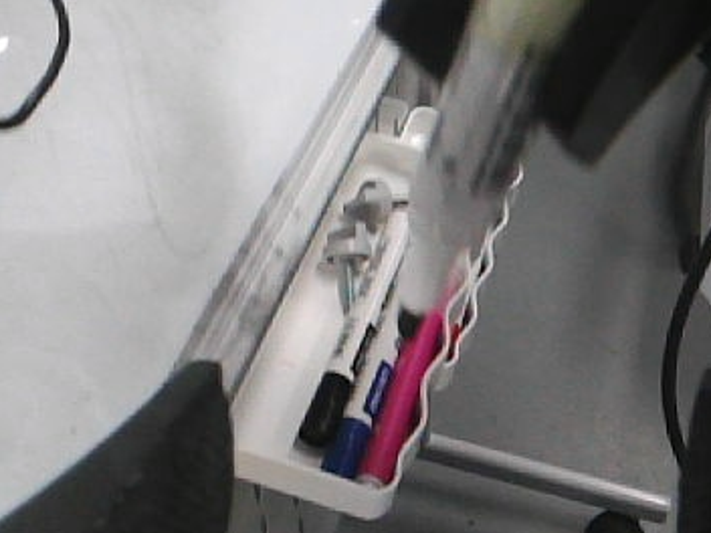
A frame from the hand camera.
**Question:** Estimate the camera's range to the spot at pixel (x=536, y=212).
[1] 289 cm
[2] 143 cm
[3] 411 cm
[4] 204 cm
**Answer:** 2

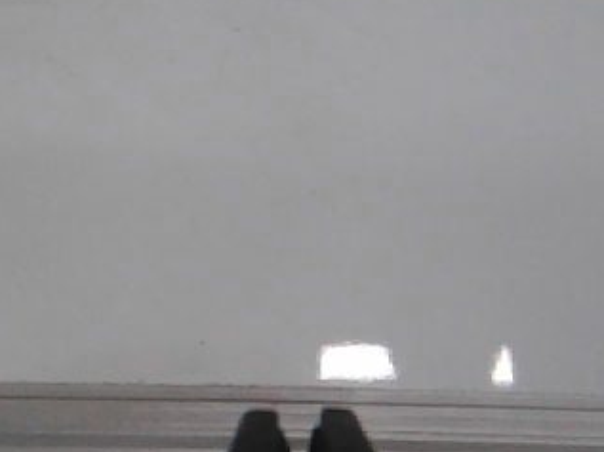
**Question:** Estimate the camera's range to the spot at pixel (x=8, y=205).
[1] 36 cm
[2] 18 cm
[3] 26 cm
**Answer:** 2

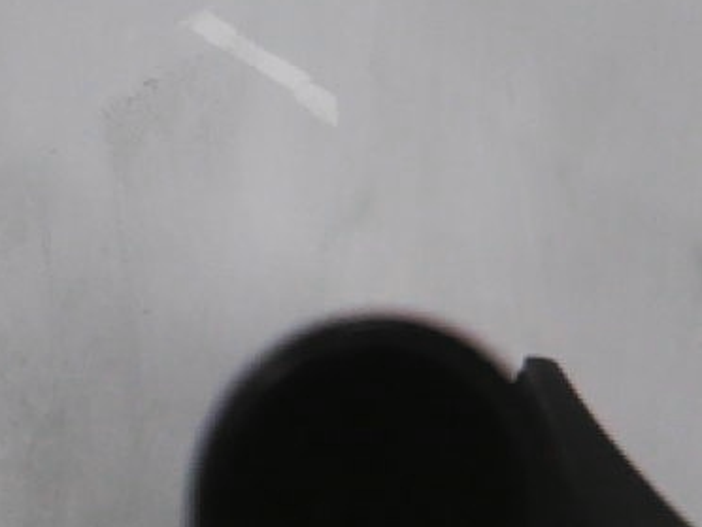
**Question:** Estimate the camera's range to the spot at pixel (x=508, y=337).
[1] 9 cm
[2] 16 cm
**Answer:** 2

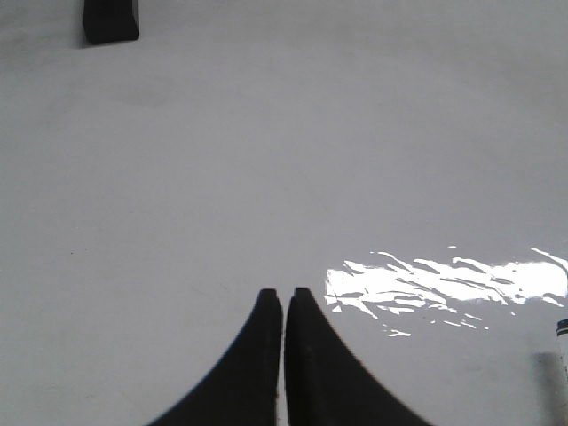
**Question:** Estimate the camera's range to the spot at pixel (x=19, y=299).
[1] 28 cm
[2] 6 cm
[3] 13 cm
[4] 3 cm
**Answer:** 1

